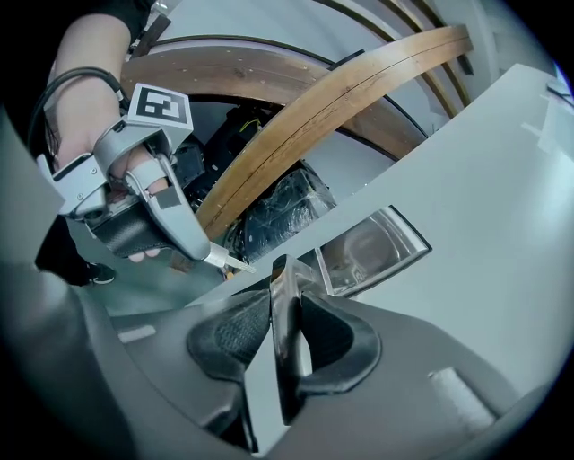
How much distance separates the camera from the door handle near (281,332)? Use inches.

approx. 3.6 inches

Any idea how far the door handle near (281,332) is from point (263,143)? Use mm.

approx. 454 millimetres

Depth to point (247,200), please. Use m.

approx. 0.522 metres

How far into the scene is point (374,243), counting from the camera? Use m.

approx. 0.123 metres

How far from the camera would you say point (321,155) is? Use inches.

approx. 74.5 inches

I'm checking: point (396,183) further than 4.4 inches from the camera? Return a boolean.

true

